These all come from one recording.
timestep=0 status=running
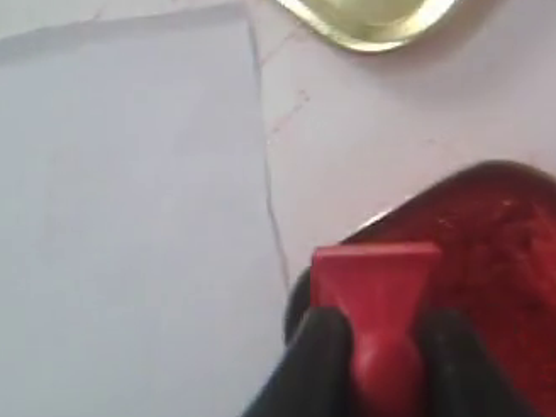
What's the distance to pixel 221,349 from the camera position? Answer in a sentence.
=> Its depth is about 236 millimeters.
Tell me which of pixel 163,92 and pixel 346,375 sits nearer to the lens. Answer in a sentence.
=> Pixel 346,375 is the nearer one.
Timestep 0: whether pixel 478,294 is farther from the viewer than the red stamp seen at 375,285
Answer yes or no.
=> Yes.
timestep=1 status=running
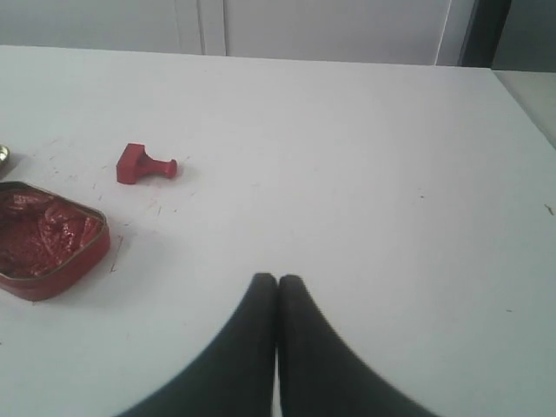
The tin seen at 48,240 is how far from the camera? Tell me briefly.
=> Roughly 342 millimeters.
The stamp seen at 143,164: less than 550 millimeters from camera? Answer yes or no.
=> Yes.
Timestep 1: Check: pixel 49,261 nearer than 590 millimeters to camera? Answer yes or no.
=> Yes.
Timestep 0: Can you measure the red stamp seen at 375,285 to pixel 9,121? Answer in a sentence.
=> I get 179 millimeters.
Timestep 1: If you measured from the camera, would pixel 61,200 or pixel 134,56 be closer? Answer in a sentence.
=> That's pixel 61,200.
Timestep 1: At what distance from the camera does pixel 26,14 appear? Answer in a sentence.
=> It's 946 millimeters away.
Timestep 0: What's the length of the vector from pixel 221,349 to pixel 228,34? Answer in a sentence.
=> I get 90 millimeters.
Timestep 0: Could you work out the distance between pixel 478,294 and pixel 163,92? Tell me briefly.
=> About 111 millimeters, straight-line.
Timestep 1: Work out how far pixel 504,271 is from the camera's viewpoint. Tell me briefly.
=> About 341 millimeters.
